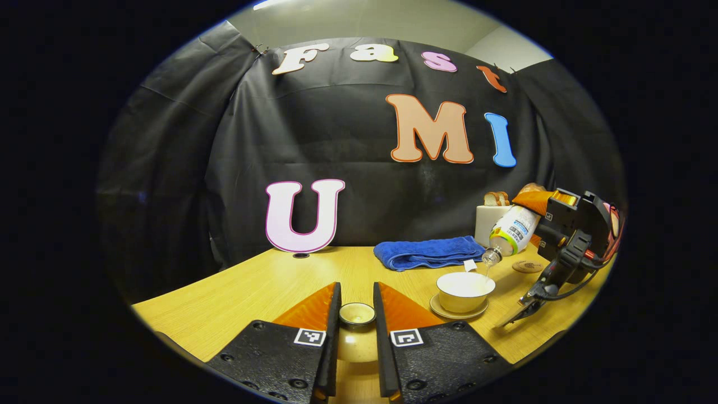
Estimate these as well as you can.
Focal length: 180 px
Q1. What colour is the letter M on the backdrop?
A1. Tan with an orange-brown edge

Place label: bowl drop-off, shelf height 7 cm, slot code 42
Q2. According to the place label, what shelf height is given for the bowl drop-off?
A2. The shelf height given is 7 cm.

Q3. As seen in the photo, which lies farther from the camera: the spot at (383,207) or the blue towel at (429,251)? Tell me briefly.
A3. The spot at (383,207) lies farther out.

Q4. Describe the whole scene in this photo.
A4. A light wooden table stands in front of a black curtain decorated with large colourful letters. A folded blue towel and a bowl on a saucer sit on the table, and a robot gripper on the right tilts a bottle over the bowl. Another gripper with orange fingers reaches in from the bottom.

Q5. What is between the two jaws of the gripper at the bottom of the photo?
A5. A small round jar or cup

